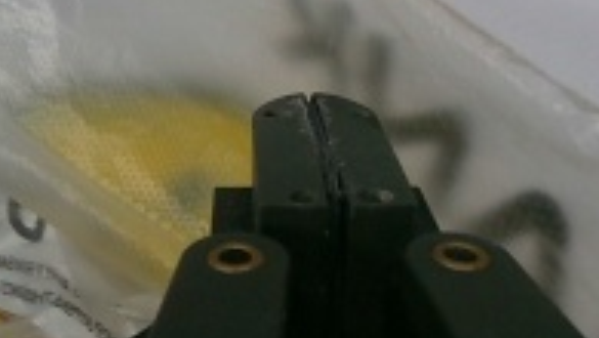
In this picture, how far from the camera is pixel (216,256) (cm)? 7.5
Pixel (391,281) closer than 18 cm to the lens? yep
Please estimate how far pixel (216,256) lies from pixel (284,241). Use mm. 10
